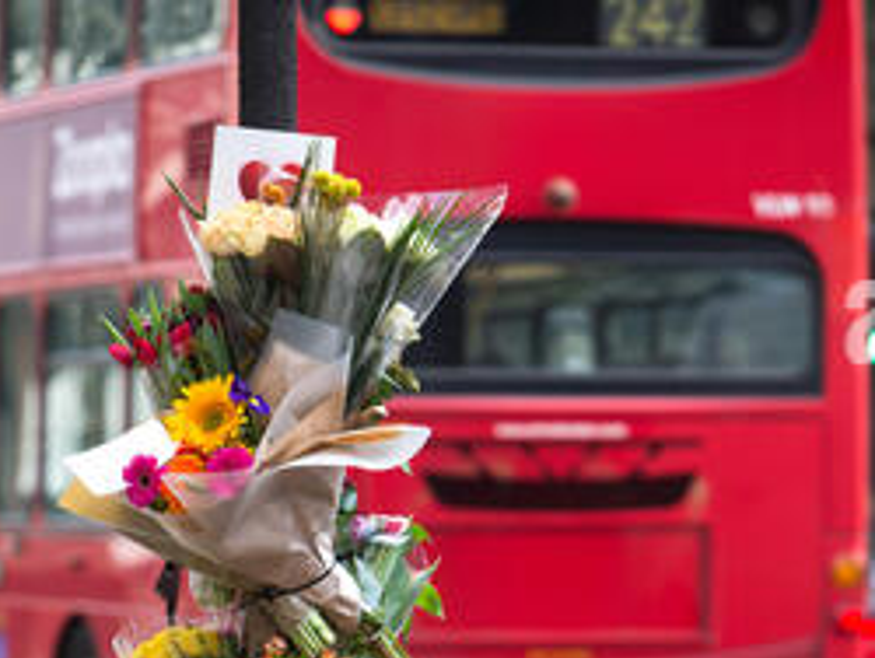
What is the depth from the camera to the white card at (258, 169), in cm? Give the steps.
Opposite edges: (209, 170), (333, 170)
Real span parallel to the image plane: about 20.6 cm
Apparent span = 333 - 209 = 124 px
Focal length: about 6740 px
Depth = focal length * real span / apparent span = 6740 * 20.6 / 124 = 1119.7 cm
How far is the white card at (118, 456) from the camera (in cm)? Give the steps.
Opposite edges: (71, 481), (168, 434)
Real span parallel to the image plane: about 17.8 cm
Apparent span = sqrt((168 - 71)^2 + (481 - 434)^2) = 108 px
Depth = focal length * real span / apparent span = 6740 * 17.8 / 108 = 1110.9 cm
